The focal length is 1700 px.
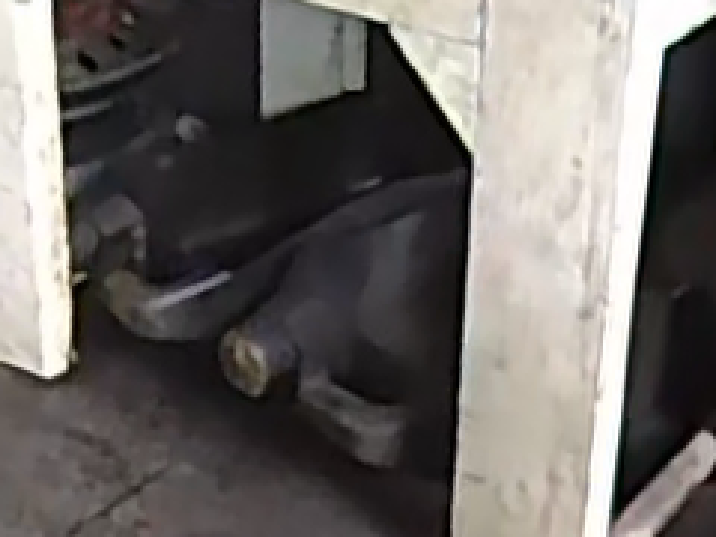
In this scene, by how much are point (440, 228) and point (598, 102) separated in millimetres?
371

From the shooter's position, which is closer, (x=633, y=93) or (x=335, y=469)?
(x=633, y=93)

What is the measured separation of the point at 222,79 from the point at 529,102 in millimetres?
581

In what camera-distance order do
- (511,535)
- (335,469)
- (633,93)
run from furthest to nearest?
1. (335,469)
2. (511,535)
3. (633,93)

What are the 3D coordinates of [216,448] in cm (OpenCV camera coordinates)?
(-9.1, 11.6, 109.8)

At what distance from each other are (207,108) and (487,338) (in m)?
0.570

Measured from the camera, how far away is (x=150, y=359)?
3.814 ft

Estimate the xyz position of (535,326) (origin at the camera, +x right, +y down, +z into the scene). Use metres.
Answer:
(0.091, 0.030, 0.879)

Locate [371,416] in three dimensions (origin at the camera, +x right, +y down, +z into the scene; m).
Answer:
(0.008, 0.086, 0.995)

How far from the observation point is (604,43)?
2.627 ft

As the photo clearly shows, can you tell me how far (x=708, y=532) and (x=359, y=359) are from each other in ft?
0.788

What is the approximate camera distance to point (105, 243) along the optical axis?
3.872 feet

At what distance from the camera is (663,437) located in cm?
106.3

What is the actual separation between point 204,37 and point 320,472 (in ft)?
1.373

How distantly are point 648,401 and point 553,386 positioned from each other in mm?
180

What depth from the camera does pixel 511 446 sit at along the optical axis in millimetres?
925

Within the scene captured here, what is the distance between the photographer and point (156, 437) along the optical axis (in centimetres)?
110.3

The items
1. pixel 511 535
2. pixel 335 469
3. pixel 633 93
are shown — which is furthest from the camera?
pixel 335 469

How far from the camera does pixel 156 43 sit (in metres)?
1.355

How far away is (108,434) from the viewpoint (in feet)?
3.600

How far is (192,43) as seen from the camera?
1.349 meters
